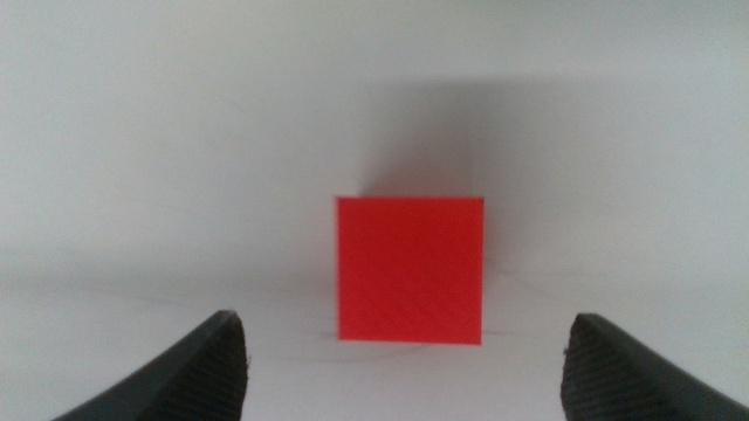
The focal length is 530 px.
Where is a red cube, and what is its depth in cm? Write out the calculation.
Location: (410, 237)
Edges: (338, 270), (481, 270)
Size in pixels = 481 - 338 = 143 px
Physical size ~ 4.6 cm
Distance from the camera = focal length * physical size / size in pixels = 530 * 4.6 / 143 = 17.0 cm
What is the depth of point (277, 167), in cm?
24.4
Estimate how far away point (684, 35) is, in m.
0.22
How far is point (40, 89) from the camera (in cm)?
25.2
